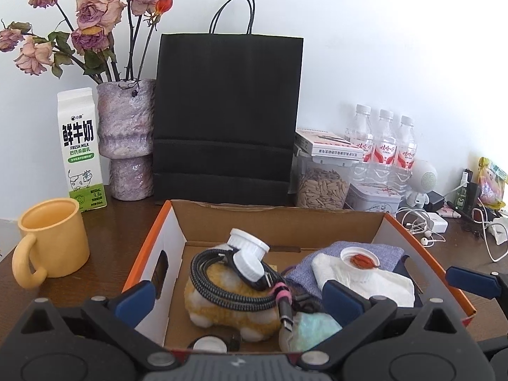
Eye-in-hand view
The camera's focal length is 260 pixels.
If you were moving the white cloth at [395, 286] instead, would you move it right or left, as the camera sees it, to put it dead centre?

Left

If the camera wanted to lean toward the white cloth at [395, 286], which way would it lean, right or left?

Right

